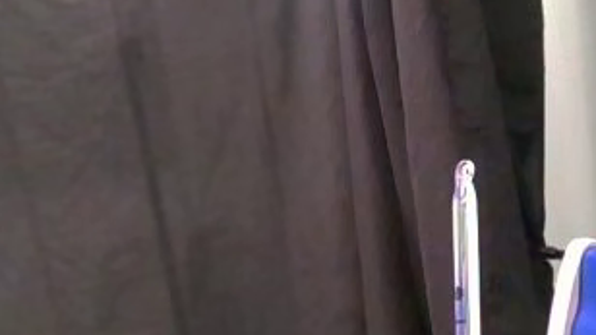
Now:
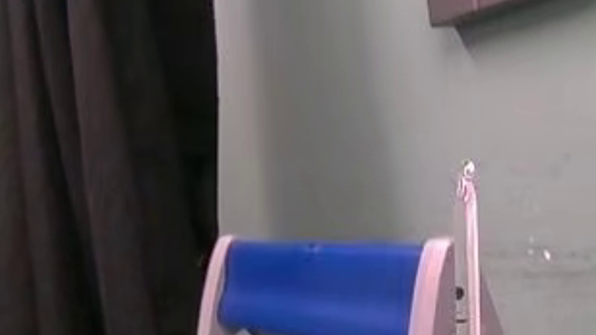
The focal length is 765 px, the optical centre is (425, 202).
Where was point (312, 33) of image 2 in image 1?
out of view
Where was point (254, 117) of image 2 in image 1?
[583, 86]
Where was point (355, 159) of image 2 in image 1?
out of view
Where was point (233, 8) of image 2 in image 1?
out of view
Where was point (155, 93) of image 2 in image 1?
[481, 65]
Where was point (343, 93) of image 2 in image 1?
out of view
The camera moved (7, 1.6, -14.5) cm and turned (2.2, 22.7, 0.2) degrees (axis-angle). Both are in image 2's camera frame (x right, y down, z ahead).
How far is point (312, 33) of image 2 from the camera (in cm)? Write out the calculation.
In image 1: out of view, so can't triangulate
Depth by eye ≈ 121.6 cm
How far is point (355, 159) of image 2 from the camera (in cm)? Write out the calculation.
In image 1: out of view, so can't triangulate
Depth by eye ≈ 116.7 cm
